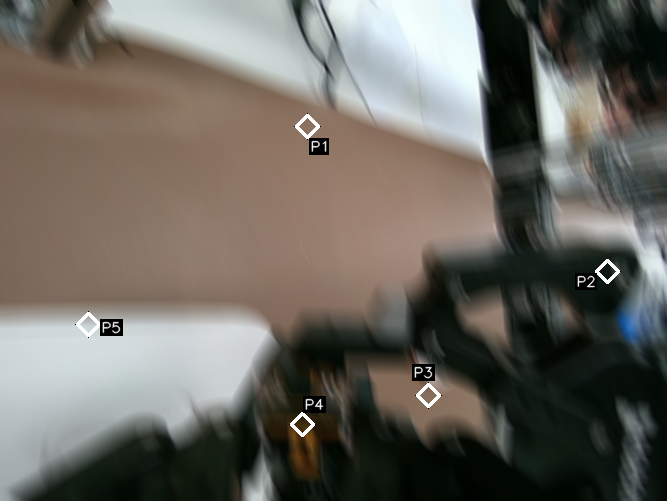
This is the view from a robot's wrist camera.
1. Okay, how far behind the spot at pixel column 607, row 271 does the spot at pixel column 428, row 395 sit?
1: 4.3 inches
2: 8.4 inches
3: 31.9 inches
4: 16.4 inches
3
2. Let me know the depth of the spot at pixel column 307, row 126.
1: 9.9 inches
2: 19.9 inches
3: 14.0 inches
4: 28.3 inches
4
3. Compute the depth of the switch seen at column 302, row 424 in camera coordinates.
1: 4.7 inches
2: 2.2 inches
1
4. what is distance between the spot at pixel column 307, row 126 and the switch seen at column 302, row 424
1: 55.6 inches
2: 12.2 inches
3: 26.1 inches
3
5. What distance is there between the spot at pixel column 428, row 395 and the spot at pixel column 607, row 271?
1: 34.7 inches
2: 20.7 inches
1
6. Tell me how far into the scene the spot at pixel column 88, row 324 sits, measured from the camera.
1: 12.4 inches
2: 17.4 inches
1
